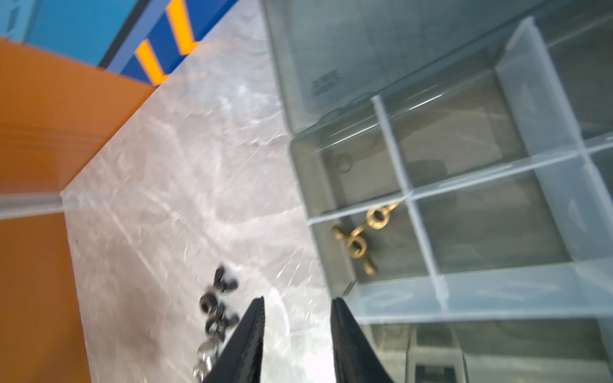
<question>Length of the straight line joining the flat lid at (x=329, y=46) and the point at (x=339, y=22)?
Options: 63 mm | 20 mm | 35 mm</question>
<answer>20 mm</answer>
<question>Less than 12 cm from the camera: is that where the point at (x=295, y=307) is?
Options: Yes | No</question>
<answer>No</answer>
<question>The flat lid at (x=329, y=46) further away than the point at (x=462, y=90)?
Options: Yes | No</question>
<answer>Yes</answer>
